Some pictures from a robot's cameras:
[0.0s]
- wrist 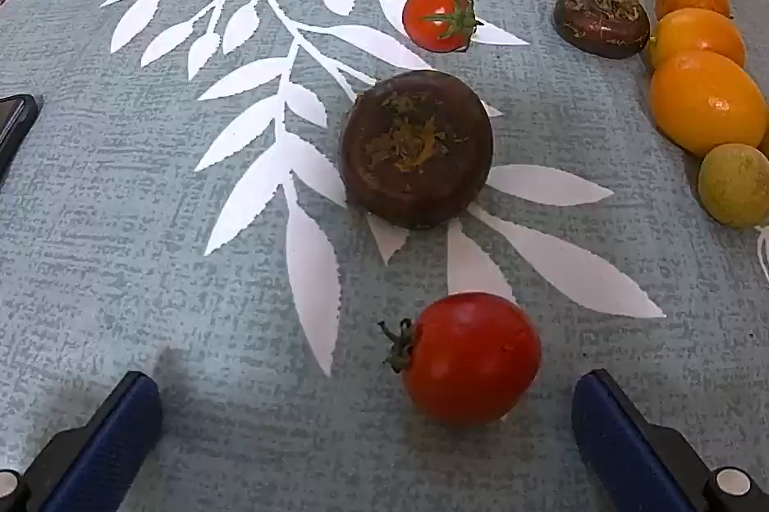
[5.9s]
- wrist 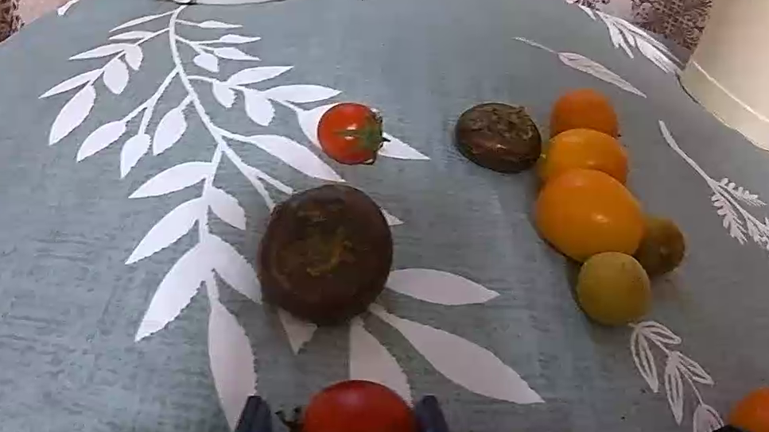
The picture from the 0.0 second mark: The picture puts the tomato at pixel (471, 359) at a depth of 92 mm.
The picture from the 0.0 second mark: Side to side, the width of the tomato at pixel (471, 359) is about 28 mm.
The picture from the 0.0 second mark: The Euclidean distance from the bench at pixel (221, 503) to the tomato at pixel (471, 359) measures 62 mm.
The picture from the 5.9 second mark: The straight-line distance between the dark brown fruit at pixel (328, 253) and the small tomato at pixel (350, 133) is 74 mm.
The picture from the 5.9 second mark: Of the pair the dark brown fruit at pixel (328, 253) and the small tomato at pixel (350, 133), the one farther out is the small tomato.
